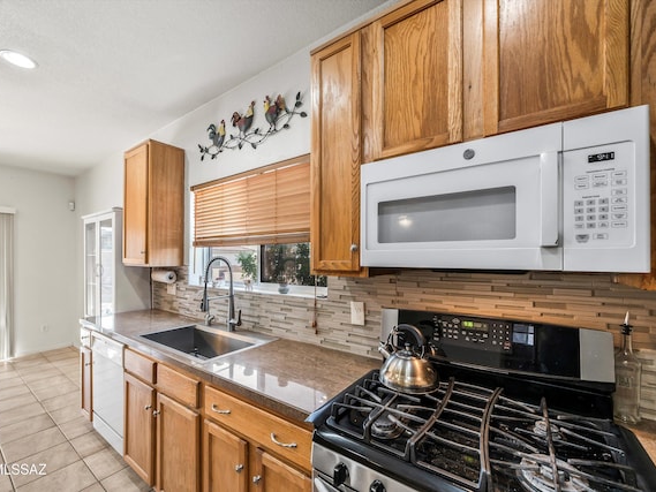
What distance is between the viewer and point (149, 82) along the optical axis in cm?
216

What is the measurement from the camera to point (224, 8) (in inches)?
60.0

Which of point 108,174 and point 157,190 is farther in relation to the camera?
point 108,174

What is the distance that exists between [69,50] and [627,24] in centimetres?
256

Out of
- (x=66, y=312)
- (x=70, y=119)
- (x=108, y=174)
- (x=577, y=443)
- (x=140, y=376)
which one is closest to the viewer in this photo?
(x=577, y=443)

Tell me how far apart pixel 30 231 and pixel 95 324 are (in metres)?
3.23

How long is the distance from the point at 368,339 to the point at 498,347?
0.59 m

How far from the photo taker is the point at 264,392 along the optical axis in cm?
114

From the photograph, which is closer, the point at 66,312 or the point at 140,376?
the point at 140,376

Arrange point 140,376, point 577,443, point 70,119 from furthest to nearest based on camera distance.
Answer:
point 70,119, point 140,376, point 577,443

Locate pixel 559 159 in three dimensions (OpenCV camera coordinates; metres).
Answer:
(0.60, -0.23, 0.84)

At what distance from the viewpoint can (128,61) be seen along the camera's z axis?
191 centimetres

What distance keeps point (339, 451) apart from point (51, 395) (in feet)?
11.9

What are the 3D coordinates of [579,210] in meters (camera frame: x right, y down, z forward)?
(0.63, -0.09, 0.81)

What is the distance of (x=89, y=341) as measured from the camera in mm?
2279

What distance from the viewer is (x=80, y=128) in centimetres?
291

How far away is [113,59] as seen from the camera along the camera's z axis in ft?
6.16

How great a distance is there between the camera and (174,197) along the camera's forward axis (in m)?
2.60

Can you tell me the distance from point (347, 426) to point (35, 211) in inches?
215

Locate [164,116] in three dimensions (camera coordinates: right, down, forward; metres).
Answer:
(-1.50, -1.17, 2.74)

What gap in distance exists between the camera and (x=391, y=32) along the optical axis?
1.19 meters

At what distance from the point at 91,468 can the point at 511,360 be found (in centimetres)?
265

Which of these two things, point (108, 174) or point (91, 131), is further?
point (108, 174)
